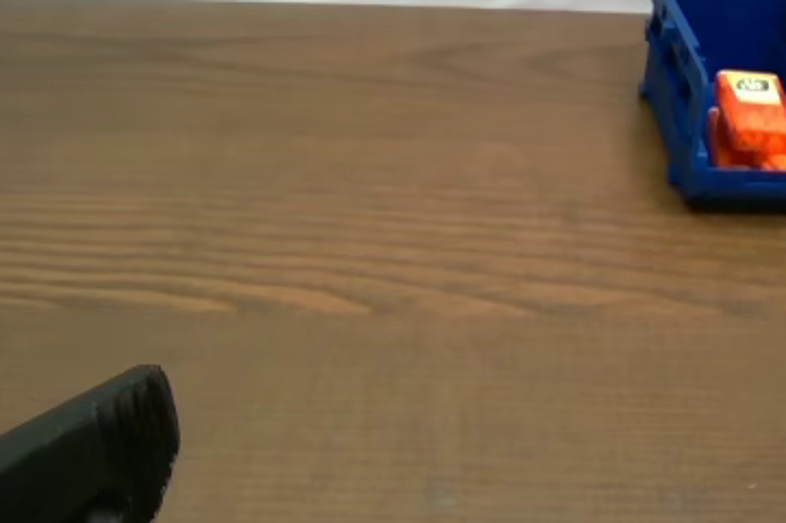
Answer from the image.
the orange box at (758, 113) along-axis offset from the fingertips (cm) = 29.0
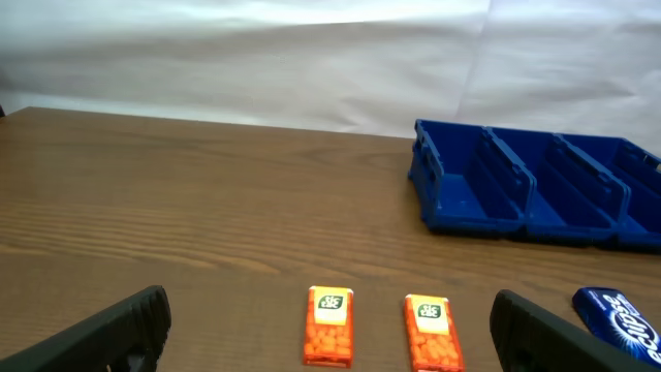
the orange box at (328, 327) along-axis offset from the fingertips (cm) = 11.2
